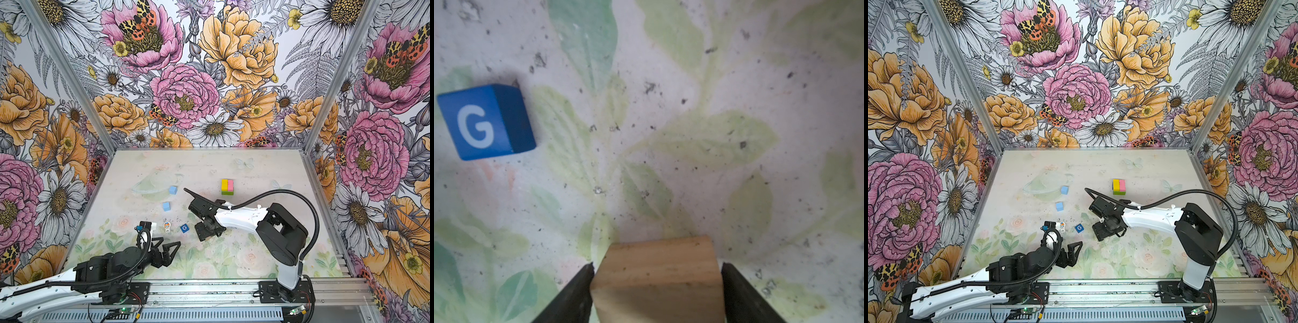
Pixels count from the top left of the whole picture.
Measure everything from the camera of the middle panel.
Query: What is the separation between the fingertips and the plain tan block located at column 657, row 277?
Result: About 0.6 inches.
